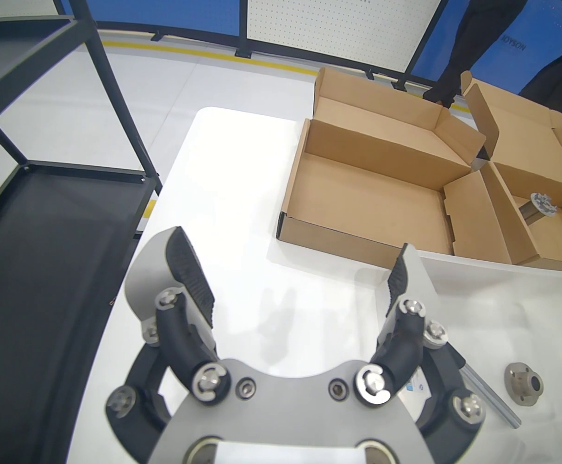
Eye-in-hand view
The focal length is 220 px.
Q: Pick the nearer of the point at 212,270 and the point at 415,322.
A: point at 415,322
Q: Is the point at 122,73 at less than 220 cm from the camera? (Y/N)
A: Y
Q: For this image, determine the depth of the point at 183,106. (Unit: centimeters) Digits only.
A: 134.2
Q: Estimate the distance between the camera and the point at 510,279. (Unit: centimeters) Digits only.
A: 27.4
